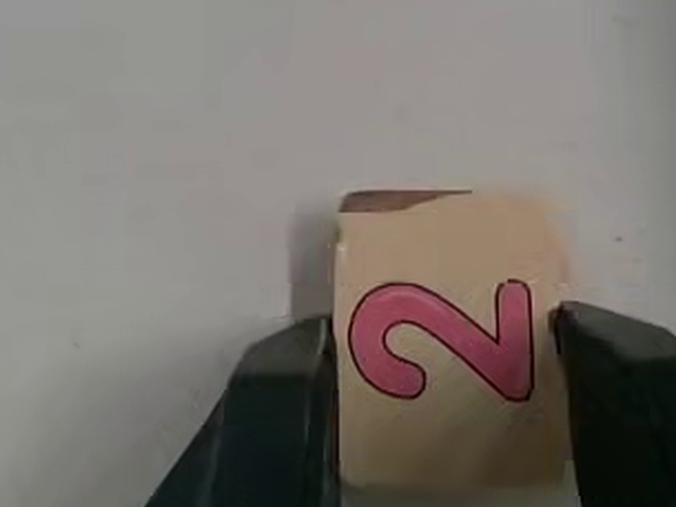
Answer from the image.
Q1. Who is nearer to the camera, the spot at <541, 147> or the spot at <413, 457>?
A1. Closer: the spot at <413, 457>

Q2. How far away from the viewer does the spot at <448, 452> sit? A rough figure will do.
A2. Maybe 9 centimetres.

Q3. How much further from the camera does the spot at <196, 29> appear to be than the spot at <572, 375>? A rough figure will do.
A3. Just about 3 centimetres.

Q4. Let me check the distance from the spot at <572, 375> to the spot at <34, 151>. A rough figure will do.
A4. Roughly 7 centimetres in a straight line.

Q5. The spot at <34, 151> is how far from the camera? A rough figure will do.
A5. About 11 centimetres.

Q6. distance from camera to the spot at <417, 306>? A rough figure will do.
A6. The spot at <417, 306> sits about 10 centimetres away.

